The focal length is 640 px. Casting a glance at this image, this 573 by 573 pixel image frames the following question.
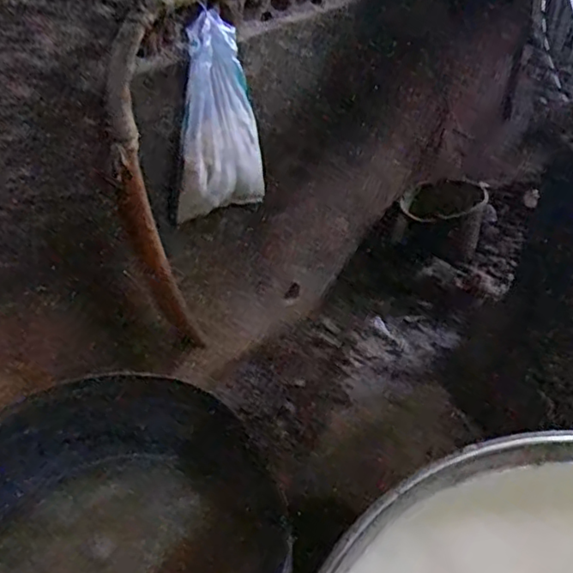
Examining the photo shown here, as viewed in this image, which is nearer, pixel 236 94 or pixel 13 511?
pixel 13 511

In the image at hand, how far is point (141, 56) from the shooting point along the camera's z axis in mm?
1260

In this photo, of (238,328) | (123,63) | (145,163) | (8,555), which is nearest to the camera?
(8,555)

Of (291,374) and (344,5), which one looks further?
(291,374)

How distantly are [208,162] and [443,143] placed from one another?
1.001 meters

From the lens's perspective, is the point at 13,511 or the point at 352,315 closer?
the point at 13,511

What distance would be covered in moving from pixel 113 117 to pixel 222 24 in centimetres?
34.3

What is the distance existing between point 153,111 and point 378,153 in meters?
0.937

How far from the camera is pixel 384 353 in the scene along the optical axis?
202.2cm

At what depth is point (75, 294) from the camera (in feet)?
4.526

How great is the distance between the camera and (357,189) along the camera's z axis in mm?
2072

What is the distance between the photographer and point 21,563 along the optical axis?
1078 mm

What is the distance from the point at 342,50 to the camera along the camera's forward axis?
72.43 inches

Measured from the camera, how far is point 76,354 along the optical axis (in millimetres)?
1435

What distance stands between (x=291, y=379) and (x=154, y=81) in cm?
102.4

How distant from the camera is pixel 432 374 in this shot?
200.1 cm

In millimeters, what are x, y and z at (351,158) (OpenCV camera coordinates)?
(208, -411, 2039)

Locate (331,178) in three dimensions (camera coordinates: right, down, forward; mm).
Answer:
(143, -341, 2021)

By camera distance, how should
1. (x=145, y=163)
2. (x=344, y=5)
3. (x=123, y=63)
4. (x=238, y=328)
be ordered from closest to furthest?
1. (x=123, y=63)
2. (x=145, y=163)
3. (x=344, y=5)
4. (x=238, y=328)

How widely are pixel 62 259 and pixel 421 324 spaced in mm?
1214

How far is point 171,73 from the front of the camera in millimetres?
1352

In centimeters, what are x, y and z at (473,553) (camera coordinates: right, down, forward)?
(21.6, 30.9, 73.4)

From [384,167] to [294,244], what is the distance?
399mm
